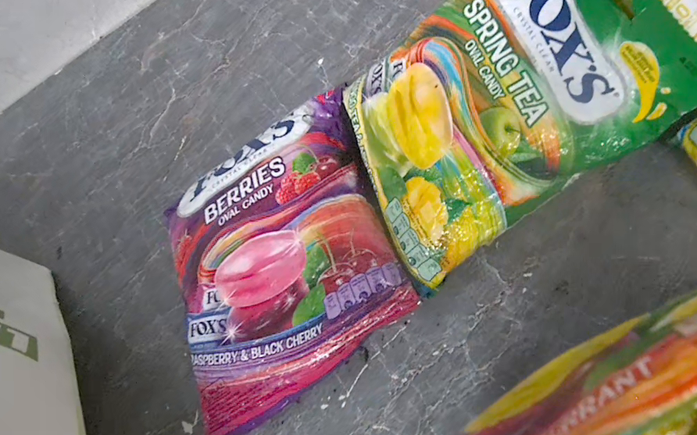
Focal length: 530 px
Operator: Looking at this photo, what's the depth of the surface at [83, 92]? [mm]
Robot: About 481 mm
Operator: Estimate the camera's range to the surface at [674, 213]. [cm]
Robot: About 21.5 cm
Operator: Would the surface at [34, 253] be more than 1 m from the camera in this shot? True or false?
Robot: False
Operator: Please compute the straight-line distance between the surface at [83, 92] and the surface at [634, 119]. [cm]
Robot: About 42.8 cm
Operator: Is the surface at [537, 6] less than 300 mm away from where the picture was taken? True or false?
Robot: True
